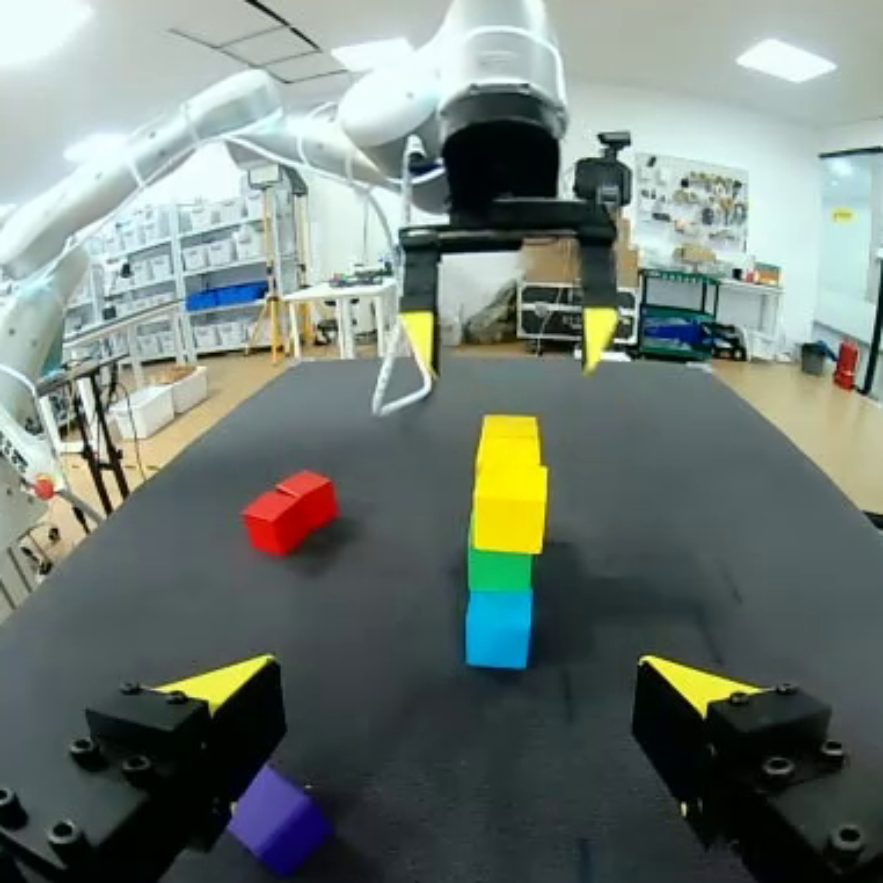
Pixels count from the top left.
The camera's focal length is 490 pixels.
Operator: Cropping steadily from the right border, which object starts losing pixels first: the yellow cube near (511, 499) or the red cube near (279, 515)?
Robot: the yellow cube
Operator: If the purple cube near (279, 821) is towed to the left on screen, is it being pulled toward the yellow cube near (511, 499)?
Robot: no
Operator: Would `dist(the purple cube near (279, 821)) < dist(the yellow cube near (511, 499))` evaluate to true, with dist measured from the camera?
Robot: yes
